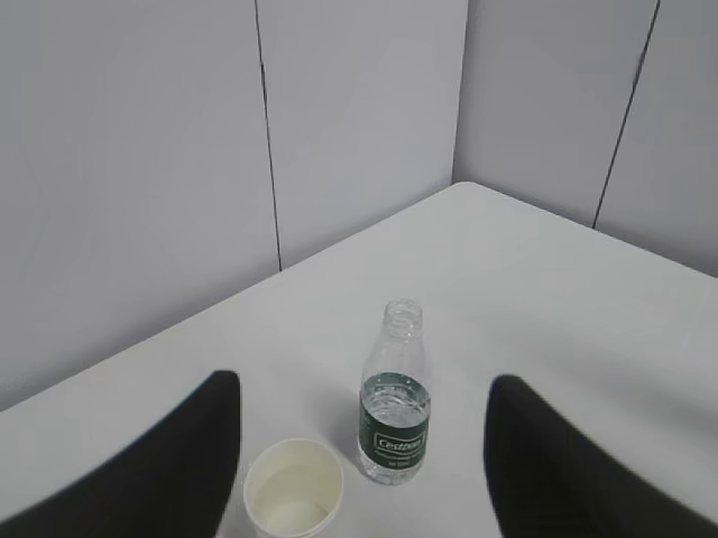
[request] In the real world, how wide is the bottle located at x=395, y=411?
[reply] About 5.7 centimeters
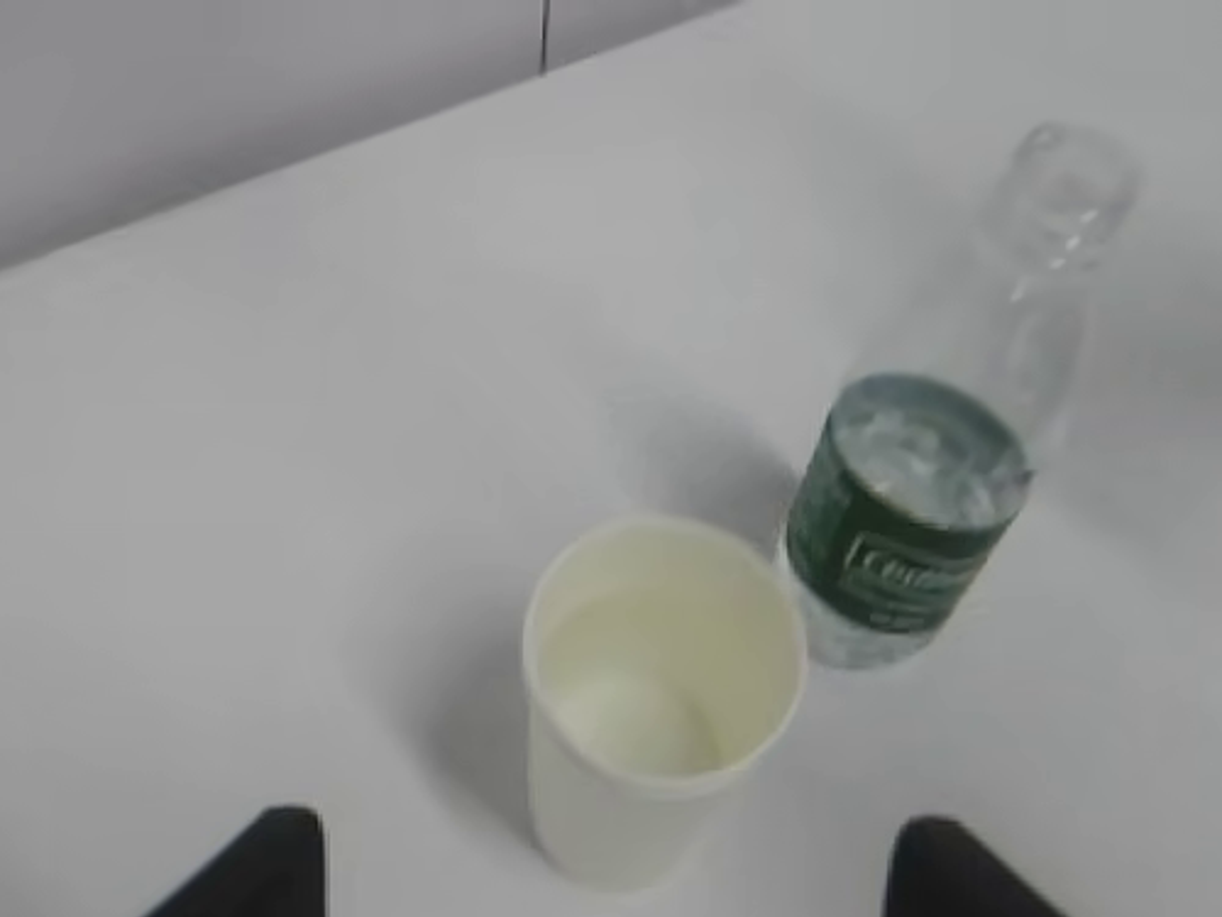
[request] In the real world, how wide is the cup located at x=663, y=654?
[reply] About 6.6 centimeters
